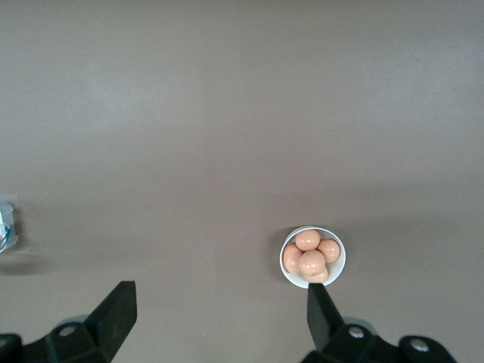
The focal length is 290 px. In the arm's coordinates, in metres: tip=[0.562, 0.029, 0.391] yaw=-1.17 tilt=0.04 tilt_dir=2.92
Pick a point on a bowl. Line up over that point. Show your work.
Bowl: pixel (334, 267)
Spot straight below the gripper: (241, 183)
Gap right in the picture ≈ 0.169 m
Gap up in the picture ≈ -0.152 m
Picture right, in the arm's axes = (cos(yaw), sin(yaw)) = (cos(-1.17), sin(-1.17)) = (0.390, -0.921)
Picture up, in the arm's axes = (-sin(yaw), cos(yaw)) = (0.921, 0.390)
Move = gap right × picture right + gap up × picture up = 0.169 × (0.390, -0.921) + (-0.152) × (0.921, 0.390) = (-0.074, -0.215) m
Target = tip + move = (0.562, 0.029) + (-0.074, -0.215) = (0.488, -0.186) m
Distance to move = √((-0.074)² + (-0.215)²) = 0.227 m
Lined up before moving (within 0.02 m)? 0.227 ≥ 0.02, so no
